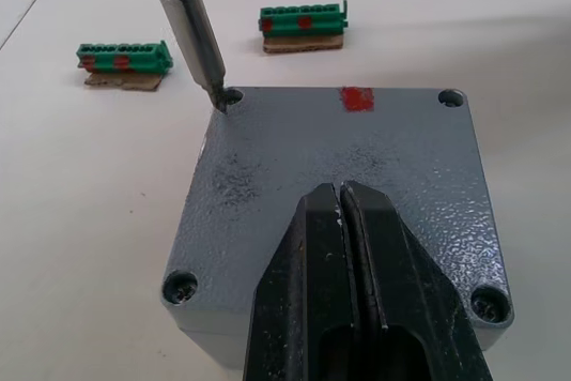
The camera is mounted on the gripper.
Quick question, how long is the green terminal block located at [144, 58] (cm)? 4.5cm
Can you estimate how wide the green terminal block located at [144, 58] actually is (cm)? 1.4cm
Estimate how far from the lens the green terminal block located at [144, 58] is. [cm] 20.3cm
